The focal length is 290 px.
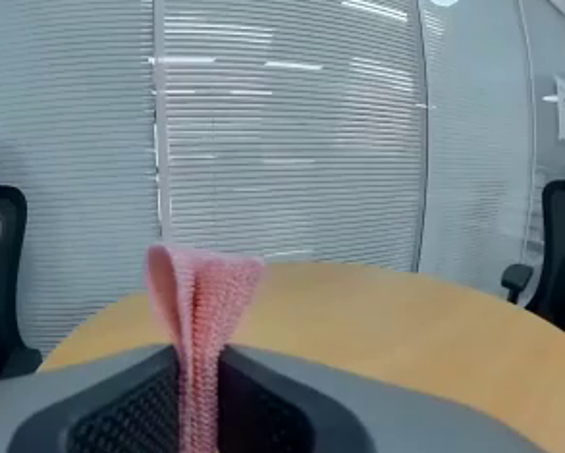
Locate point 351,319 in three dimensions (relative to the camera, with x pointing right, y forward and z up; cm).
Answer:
(14.8, 61.4, -19.2)

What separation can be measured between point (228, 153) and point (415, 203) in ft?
2.787

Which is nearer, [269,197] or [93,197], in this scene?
[93,197]

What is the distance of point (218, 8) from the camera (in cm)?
79.4

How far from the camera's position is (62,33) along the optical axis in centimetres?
61.7

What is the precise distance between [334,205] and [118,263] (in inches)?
31.44

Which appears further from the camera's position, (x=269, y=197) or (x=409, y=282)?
(x=269, y=197)

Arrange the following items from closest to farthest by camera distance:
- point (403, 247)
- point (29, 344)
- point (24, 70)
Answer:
point (24, 70)
point (29, 344)
point (403, 247)

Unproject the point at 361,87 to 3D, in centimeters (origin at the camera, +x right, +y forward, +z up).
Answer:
(31.7, 105.7, 51.7)

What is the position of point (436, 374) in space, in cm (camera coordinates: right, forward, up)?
(25.2, 43.7, -23.3)

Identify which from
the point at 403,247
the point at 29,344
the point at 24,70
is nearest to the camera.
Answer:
the point at 24,70

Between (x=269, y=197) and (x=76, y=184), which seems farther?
(x=269, y=197)

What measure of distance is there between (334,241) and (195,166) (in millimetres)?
596

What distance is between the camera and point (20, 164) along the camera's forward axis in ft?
2.146

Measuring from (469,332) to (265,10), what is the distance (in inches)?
42.22

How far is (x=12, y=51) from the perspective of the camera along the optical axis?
1.831 ft

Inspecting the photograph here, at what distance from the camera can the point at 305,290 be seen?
74.8cm

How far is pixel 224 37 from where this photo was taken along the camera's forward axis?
32.44 inches

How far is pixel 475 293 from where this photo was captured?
0.724 m

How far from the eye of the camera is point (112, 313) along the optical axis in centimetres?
54.4

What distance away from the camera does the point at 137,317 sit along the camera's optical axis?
0.547 m

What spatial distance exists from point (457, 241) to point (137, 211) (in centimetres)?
149.1

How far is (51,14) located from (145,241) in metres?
0.820
